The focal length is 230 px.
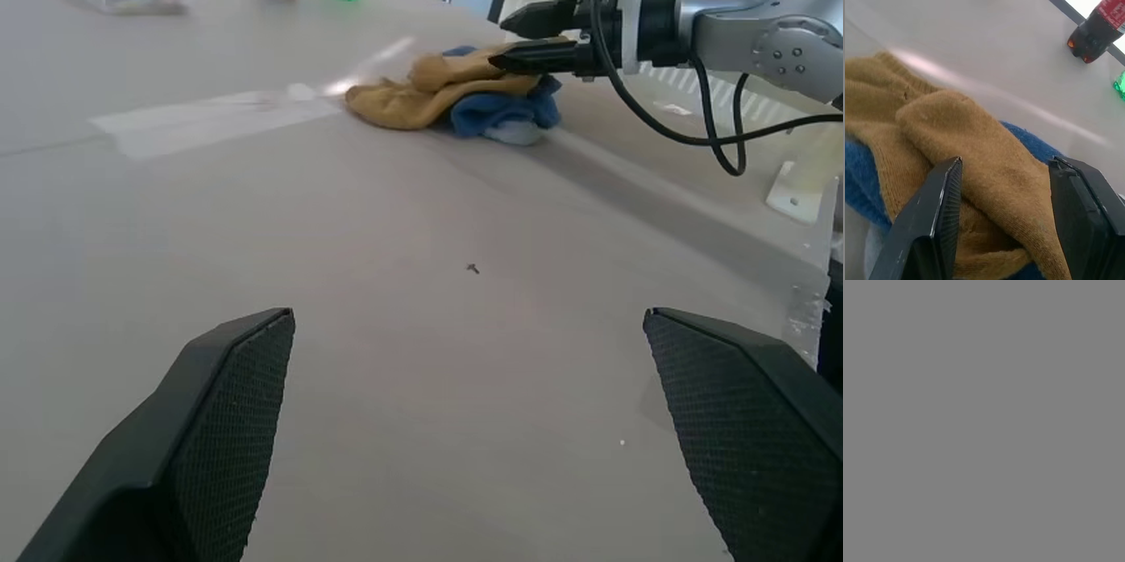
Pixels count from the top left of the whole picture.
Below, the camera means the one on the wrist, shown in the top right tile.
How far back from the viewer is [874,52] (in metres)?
0.191

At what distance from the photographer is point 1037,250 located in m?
0.089

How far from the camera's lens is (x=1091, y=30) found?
14.65 inches

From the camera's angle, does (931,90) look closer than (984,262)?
No

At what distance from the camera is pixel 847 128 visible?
0.392 ft

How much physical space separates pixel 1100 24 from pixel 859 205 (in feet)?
1.335

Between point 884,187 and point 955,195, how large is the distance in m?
0.030

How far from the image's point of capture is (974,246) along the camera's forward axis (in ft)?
0.302

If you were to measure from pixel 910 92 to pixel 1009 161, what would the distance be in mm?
77

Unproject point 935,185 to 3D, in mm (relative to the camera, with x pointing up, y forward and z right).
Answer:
(-15, 73, -16)

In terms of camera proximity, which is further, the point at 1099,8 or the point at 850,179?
the point at 1099,8

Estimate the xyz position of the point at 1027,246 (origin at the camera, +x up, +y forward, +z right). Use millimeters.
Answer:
(-42, 91, 17)

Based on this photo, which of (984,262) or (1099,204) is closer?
(1099,204)

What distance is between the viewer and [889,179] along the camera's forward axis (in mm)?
92

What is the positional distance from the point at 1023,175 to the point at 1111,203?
66mm

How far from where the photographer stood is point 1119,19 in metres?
0.337

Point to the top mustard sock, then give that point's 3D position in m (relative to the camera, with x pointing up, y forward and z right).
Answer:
[975, 140], at (-0.001, 0.126, -0.005)

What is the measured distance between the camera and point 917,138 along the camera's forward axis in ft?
0.355
